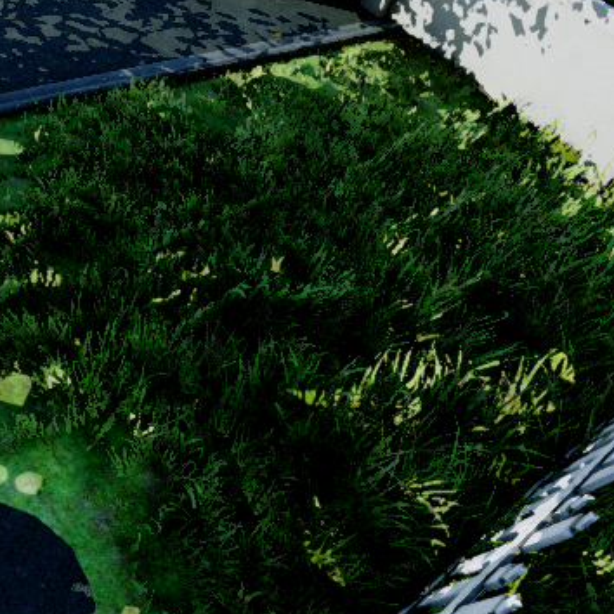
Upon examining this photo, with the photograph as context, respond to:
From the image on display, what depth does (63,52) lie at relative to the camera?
16.0ft

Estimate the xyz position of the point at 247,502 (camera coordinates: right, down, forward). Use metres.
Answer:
(-0.34, 1.04, 2.98)

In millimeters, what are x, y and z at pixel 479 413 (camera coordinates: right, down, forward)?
(997, 631, 3479)

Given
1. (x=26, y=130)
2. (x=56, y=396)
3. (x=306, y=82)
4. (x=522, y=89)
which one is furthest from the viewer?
(x=522, y=89)

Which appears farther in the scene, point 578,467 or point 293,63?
point 293,63

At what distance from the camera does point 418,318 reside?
396 cm

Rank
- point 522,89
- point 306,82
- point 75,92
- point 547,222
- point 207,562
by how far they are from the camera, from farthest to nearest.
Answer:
point 522,89, point 306,82, point 547,222, point 75,92, point 207,562

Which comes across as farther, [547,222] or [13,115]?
[547,222]

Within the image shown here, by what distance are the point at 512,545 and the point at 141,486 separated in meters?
1.78

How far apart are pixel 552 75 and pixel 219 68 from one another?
3.35 meters

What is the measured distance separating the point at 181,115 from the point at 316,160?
4.05 feet

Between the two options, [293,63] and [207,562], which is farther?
[293,63]

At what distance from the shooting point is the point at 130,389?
3110 mm

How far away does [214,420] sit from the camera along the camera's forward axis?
3.13m

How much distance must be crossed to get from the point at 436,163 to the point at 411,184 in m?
0.52

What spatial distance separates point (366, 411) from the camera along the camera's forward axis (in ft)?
10.9

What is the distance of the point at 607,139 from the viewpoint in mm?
5693

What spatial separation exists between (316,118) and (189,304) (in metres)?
2.55

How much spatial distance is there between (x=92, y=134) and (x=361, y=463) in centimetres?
334

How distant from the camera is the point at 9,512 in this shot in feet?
8.48

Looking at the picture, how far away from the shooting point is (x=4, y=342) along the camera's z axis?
9.83 ft

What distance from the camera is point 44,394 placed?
9.79 feet

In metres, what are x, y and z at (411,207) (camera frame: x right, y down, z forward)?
(0.82, -0.81, 4.64)
